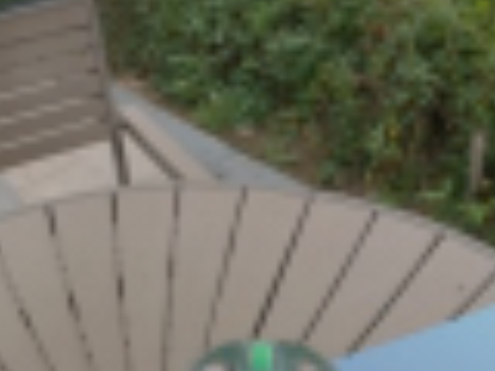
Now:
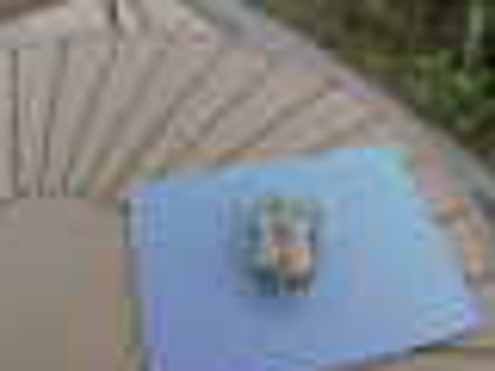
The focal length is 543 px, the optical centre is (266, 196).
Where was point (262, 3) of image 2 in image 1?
[247, 147]
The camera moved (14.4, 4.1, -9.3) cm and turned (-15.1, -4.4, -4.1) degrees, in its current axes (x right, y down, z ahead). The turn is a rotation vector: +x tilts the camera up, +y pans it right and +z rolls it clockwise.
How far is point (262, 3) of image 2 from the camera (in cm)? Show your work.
Match in image 1: (247, 147)
Lens distortion: too large to triangulate
Depth: about 211.8 cm
